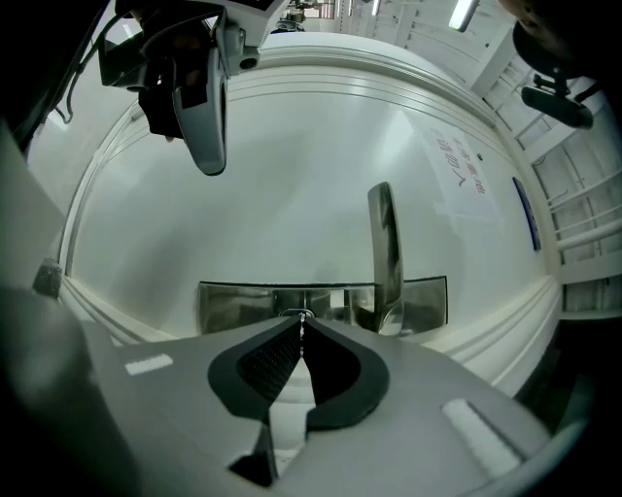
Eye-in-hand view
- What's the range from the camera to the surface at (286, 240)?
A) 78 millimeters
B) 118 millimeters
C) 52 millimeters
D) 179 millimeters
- D
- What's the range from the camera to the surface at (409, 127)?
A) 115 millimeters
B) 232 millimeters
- B
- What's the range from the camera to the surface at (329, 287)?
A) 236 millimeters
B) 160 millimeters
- B
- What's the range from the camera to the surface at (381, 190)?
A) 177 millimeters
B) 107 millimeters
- B
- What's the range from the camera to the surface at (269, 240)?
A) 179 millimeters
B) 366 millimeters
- A
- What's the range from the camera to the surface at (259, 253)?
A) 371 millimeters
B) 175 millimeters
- B
